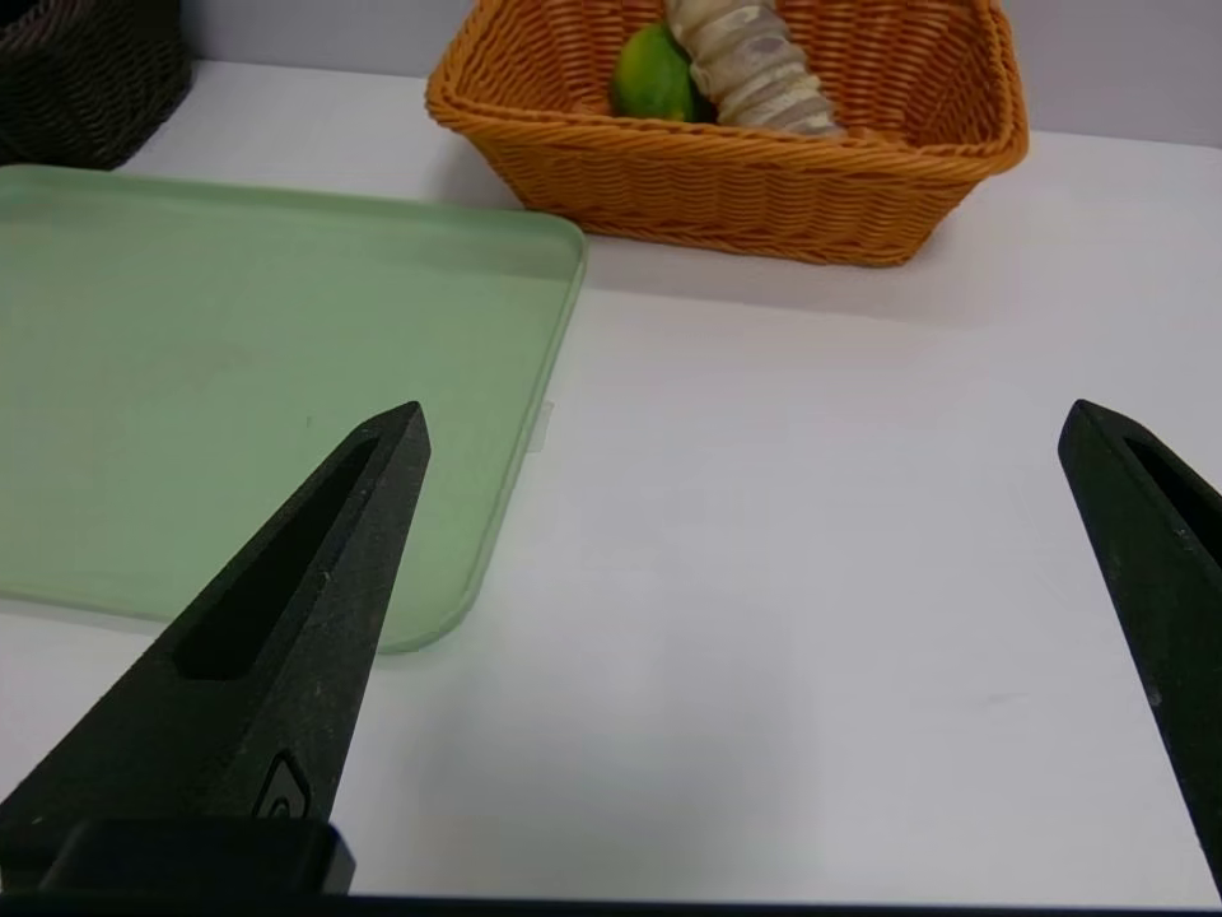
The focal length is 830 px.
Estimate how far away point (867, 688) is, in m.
0.31
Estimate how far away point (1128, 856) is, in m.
0.27
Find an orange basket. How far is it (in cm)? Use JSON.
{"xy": [738, 177], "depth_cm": 40.6}
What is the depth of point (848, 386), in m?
0.41
